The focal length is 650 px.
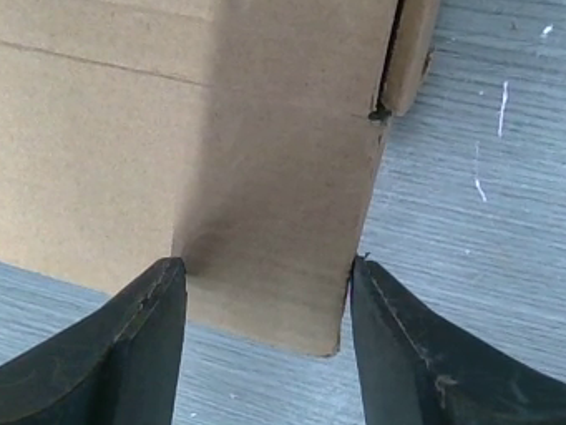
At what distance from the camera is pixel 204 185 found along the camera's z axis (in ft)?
0.458

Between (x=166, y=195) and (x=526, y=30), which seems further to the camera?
(x=526, y=30)

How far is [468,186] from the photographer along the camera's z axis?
20.4cm

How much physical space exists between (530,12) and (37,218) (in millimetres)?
140

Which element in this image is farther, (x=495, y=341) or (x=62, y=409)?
(x=495, y=341)

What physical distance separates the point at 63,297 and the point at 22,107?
14.4 cm

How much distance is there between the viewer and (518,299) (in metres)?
0.216

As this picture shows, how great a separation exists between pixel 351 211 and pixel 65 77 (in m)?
0.068

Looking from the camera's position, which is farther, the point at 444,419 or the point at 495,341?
the point at 495,341

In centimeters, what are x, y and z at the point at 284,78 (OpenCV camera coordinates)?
(0.0, -2.6, 12.8)

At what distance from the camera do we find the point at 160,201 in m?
0.143

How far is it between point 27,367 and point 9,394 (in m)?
0.012

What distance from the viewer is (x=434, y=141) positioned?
0.658ft

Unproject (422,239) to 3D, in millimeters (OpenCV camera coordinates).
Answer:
(46, 9, 216)

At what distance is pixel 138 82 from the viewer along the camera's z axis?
13.5 centimetres

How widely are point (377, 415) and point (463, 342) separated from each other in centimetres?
2.6

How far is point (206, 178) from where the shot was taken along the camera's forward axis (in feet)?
0.456

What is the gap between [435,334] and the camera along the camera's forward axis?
0.321 ft

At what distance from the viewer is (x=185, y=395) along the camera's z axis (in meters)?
0.276

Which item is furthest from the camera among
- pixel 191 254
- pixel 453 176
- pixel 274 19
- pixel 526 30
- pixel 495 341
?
pixel 495 341

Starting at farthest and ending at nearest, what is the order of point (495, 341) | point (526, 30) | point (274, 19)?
point (495, 341), point (526, 30), point (274, 19)

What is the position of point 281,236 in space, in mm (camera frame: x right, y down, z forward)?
(0, 5, 139)

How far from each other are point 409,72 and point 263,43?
0.030 metres
